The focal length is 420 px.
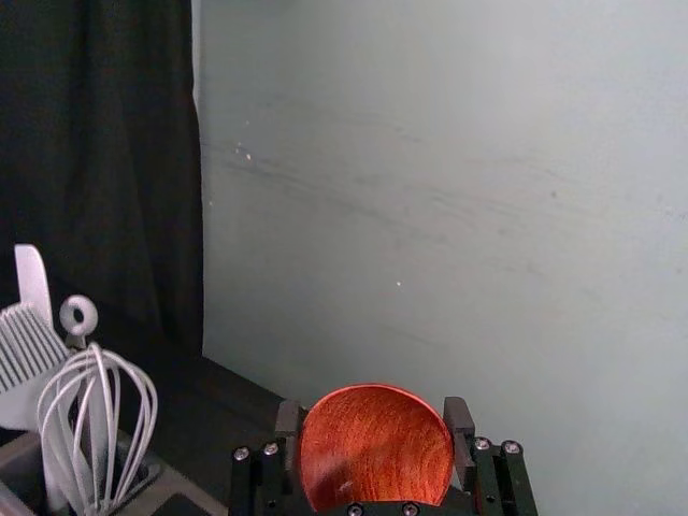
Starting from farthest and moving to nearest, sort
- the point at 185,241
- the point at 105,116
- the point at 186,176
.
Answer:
the point at 185,241 > the point at 186,176 > the point at 105,116

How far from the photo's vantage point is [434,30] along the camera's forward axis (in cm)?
55.7

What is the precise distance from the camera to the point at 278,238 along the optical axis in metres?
0.788

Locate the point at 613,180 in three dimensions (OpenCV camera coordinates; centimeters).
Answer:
(33.6, -9.9, 52.2)

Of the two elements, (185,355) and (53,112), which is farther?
(53,112)

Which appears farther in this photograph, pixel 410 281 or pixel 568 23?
pixel 410 281

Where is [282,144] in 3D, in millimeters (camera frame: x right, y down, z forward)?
(-103, -194, 717)

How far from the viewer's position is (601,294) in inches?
22.51

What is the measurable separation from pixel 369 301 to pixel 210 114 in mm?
443

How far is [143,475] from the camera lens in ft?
0.698

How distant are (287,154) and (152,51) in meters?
0.274

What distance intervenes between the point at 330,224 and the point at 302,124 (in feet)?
0.559

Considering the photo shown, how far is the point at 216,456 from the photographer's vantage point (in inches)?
16.15

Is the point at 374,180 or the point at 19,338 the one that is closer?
the point at 19,338

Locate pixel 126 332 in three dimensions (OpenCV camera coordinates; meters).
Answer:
(-0.282, 0.096, 0.546)

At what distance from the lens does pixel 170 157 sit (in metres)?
0.757

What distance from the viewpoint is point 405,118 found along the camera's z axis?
2.008 feet

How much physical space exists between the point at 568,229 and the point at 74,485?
1.911ft

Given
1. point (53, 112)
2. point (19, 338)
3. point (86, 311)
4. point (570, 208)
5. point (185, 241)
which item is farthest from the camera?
point (185, 241)

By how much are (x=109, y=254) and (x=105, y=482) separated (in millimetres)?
685

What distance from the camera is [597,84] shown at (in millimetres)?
498

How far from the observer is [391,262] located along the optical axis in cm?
70.0

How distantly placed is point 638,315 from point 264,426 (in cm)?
50.0
